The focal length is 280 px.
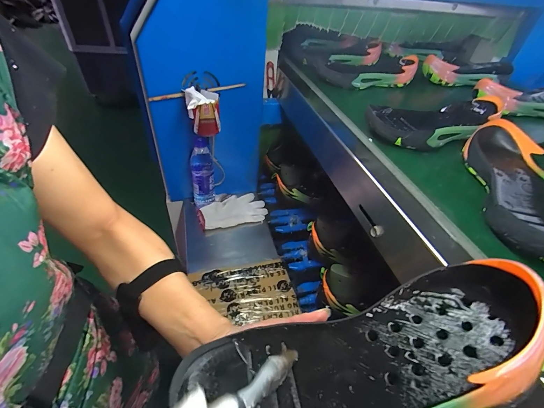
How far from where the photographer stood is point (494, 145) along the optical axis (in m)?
0.448

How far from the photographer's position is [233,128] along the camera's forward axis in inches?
32.23

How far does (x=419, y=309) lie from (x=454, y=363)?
0.135 ft

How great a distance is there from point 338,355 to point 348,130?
0.383 m

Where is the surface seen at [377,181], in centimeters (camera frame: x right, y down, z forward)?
(14.5, -3.1, 38.1)

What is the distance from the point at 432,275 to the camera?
8.75 inches

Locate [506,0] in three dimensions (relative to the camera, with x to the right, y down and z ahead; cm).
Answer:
(61.9, -53.8, 73.6)

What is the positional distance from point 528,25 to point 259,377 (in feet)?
3.574

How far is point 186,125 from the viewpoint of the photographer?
724 millimetres

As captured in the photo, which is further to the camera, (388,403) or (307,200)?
(307,200)

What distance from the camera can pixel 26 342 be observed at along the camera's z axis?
7.74 inches

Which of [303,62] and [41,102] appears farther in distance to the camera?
[303,62]

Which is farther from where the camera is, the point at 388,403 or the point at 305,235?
the point at 305,235

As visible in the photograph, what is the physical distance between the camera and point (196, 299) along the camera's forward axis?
31.7 centimetres

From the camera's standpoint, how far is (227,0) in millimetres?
613

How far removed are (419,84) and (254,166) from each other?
19.88 inches

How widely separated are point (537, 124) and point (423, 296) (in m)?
0.651

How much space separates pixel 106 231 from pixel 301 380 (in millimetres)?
274

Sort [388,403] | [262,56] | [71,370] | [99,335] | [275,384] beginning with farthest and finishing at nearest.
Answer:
[262,56], [99,335], [71,370], [275,384], [388,403]

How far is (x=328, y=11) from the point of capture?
0.660m

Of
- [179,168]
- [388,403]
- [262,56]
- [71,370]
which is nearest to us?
[388,403]

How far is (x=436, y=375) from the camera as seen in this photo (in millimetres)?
188

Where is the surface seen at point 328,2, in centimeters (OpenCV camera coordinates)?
(13.0, -46.7, 64.3)
